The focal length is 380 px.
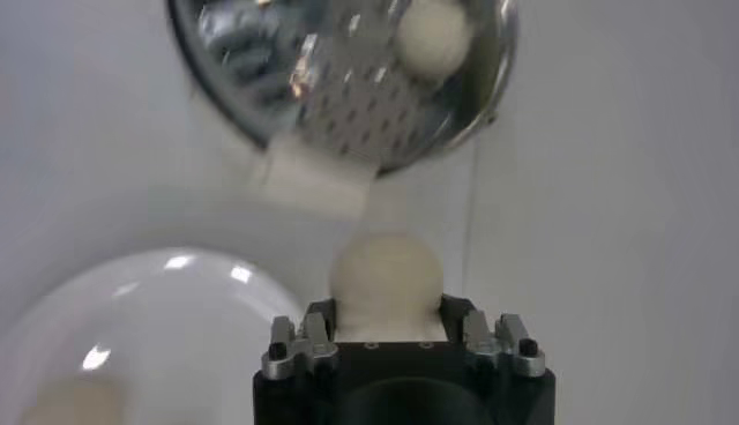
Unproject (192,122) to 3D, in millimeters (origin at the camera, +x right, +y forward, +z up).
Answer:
(-206, 432, 110)

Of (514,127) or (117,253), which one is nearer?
(117,253)

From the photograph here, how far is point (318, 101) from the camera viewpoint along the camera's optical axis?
0.345 meters

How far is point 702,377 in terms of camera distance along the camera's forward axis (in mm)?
684

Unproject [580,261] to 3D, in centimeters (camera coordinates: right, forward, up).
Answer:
(33.0, 60.1, -6.7)

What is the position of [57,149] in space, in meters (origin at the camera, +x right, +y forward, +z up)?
(-0.318, 0.380, 0.071)

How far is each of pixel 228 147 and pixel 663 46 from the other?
2.490 ft

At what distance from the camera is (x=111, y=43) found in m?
0.404

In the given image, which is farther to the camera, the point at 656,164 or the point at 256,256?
the point at 656,164

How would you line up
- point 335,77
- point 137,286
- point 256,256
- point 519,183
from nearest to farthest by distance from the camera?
1. point 335,77
2. point 137,286
3. point 256,256
4. point 519,183

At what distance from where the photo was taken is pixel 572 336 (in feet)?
1.953

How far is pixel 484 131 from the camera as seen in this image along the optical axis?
58.7 cm

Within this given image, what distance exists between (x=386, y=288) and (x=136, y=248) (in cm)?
31.4

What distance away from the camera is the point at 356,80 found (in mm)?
361

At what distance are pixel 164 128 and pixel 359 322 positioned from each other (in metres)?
0.340

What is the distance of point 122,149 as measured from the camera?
15.86 inches

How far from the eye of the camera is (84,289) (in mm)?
371

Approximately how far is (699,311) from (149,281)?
880 millimetres

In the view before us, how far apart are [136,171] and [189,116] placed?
0.276ft

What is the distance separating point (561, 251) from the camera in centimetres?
59.4

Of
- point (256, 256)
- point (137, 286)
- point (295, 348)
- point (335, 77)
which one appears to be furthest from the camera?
point (256, 256)

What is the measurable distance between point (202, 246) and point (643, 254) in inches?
27.14

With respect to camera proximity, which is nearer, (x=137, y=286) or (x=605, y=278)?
(x=137, y=286)
